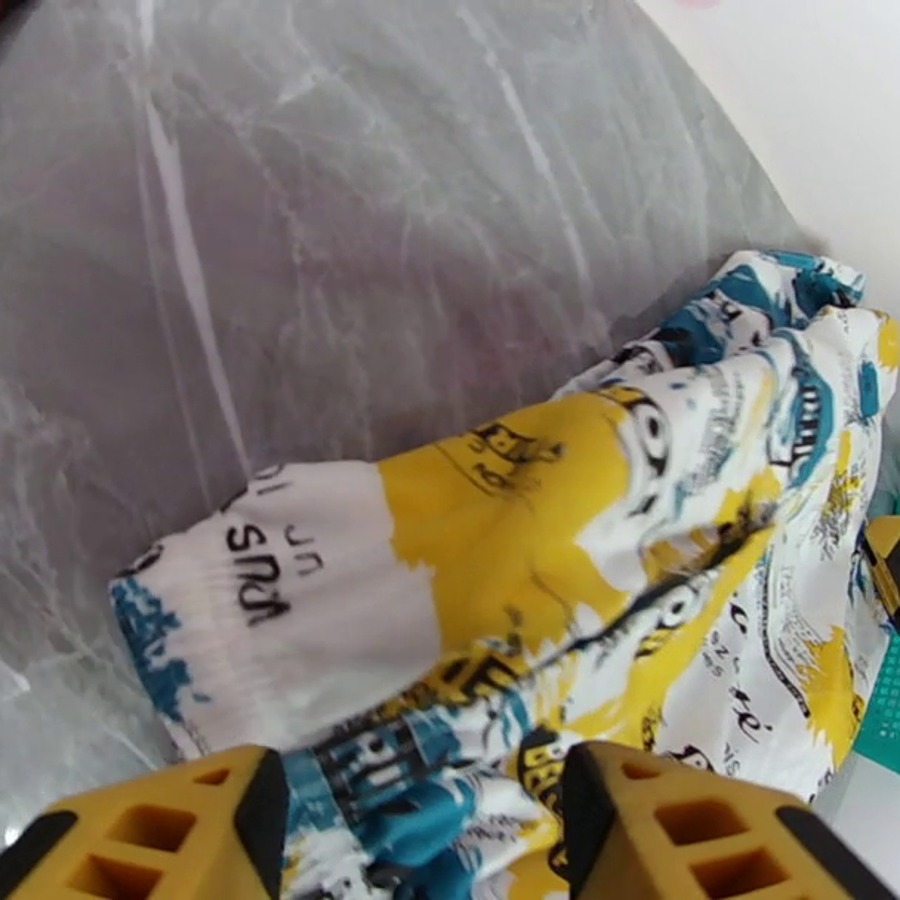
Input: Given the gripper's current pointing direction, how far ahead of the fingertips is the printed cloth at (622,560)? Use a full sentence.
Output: The approach-axis offset between the TCP and the printed cloth at (622,560) is 5.4 centimeters.
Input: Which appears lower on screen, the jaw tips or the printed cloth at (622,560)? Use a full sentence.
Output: In the photo, the jaw tips appear lower than the printed cloth at (622,560).
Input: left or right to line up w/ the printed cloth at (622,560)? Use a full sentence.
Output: Horizontally, the printed cloth at (622,560) is offset from the gripper to the right.
